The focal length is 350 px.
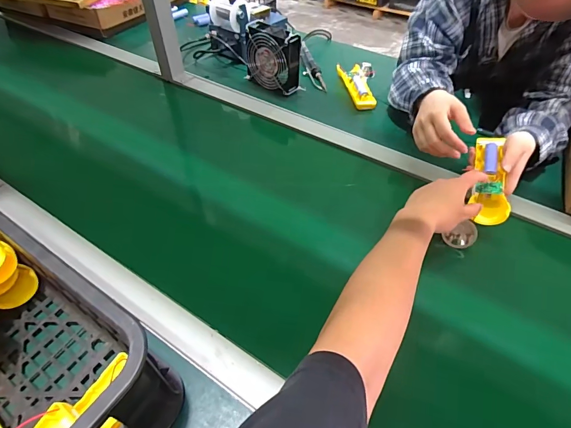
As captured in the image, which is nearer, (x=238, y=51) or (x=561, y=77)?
(x=561, y=77)

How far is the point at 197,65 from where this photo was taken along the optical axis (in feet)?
2.765

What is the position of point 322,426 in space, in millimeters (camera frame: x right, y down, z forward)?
(23, 132, 216)

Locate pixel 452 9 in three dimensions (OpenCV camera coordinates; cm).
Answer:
(31.6, -38.8, 65.8)

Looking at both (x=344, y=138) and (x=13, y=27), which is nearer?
(x=344, y=138)

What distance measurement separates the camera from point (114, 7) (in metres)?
0.904

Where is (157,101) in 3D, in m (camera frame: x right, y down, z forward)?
(-0.401, -0.352, 1.084)

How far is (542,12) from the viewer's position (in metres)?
0.539

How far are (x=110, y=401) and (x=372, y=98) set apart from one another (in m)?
0.686

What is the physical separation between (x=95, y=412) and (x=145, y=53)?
1.015 m

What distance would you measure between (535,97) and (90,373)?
0.831 m

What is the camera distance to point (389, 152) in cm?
64.6

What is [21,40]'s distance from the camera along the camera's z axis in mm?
1028

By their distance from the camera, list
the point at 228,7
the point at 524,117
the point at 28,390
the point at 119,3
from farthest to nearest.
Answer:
the point at 119,3 → the point at 228,7 → the point at 524,117 → the point at 28,390

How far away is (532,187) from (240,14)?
0.674 m

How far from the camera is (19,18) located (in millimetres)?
944

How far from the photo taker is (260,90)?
0.758 meters

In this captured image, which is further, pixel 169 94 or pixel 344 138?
pixel 169 94

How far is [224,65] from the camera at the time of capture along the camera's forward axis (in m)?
0.840

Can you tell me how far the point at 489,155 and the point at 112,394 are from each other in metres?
0.574

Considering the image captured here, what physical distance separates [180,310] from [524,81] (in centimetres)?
80.1

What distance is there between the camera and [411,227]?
1.308 ft

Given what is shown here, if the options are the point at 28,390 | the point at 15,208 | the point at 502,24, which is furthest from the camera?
the point at 502,24
